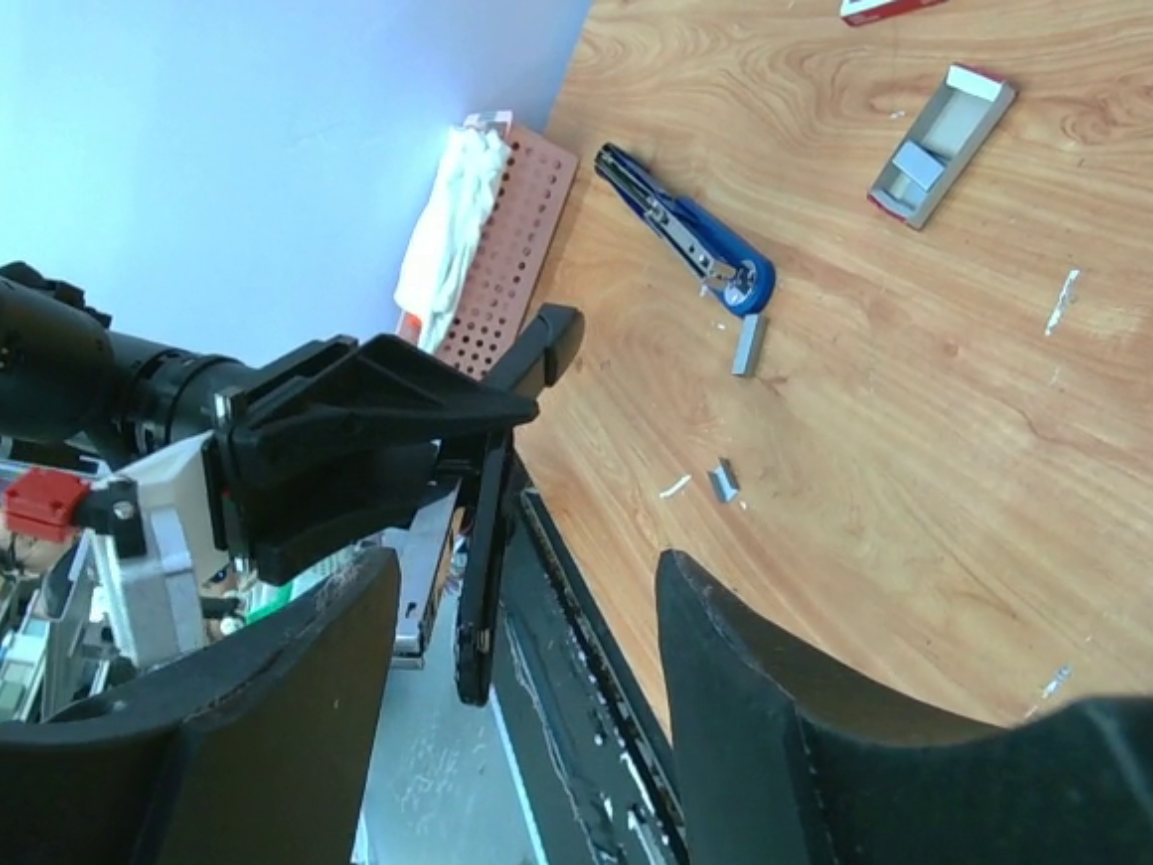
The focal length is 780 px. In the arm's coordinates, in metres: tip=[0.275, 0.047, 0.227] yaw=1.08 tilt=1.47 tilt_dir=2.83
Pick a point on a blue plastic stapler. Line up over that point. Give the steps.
Blue plastic stapler: at (730, 269)
Going straight down, the gripper lands at: (1133, 698)
Gap right in the image ≈ -0.126 m
Gap up in the image ≈ 0.272 m
Image right, in the arm's axes = (cos(yaw), sin(yaw)) = (cos(1.08), sin(1.08)) = (0.471, 0.882)
Image up, in the arm's axes = (-sin(yaw), cos(yaw)) = (-0.882, 0.471)
Move = gap right * image right + gap up * image up = -0.126 * (0.471, 0.882) + 0.272 * (-0.882, 0.471) = (-0.299, 0.017) m
Goal = tip + move = (0.275, 0.047) + (-0.299, 0.017) = (-0.024, 0.064) m
Length of the move = sqrt((-0.299)^2 + 0.017^2) = 0.299 m
Lined up before the move (within 0.02 m)? 0.299 >= 0.02, so no
